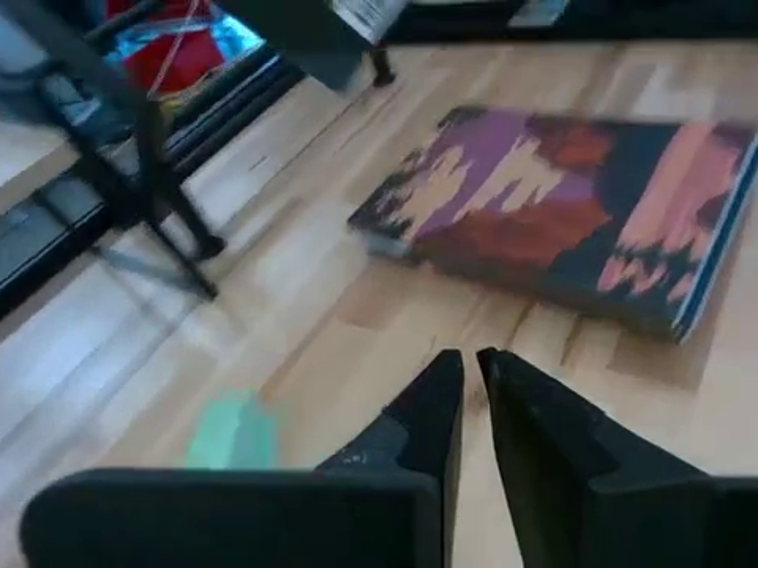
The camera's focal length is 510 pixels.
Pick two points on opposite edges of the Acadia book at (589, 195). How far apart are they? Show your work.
True size: about 22.0 cm
Edge pixels: (421, 145), (732, 239)
Size in the image = sqrt((732 - 421)^2 + (239 - 145)^2) = 325 px
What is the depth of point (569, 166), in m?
0.332
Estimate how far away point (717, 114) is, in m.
0.385
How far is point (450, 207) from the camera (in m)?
0.339
